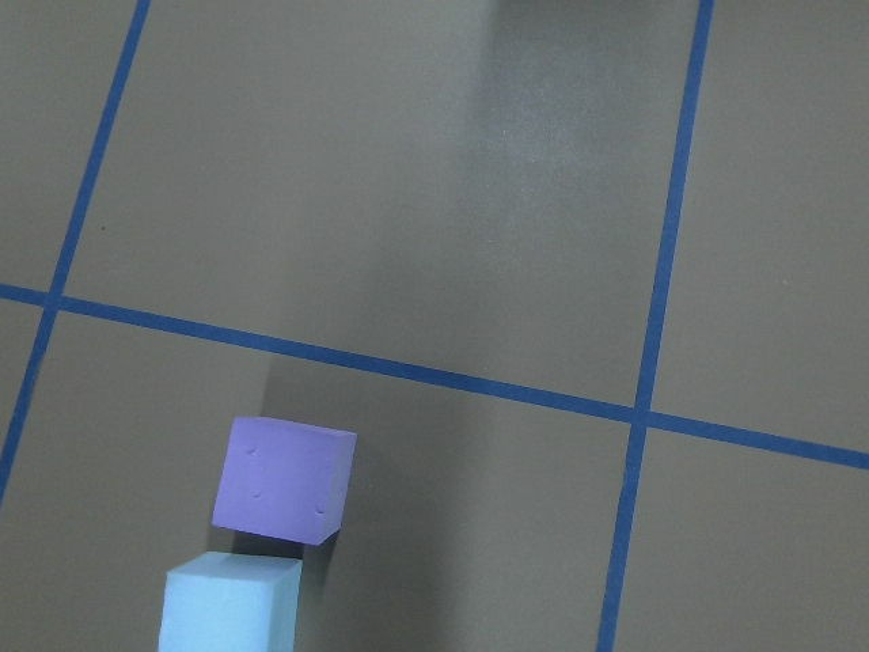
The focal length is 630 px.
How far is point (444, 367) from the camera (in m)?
0.411
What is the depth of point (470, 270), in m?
0.420
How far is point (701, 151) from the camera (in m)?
0.423
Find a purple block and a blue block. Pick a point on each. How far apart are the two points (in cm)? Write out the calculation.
Purple block: pixel (285, 480), depth ≈ 34.6 cm
Blue block: pixel (228, 603), depth ≈ 33.4 cm
Gap across the image ≈ 6.9 cm
Depth gap = 34.6 - 33.4 = 1.2 cm
Distance = √(gap across the image² + depth gap²) = √(6.9² + 1.2²) = 7.0 cm
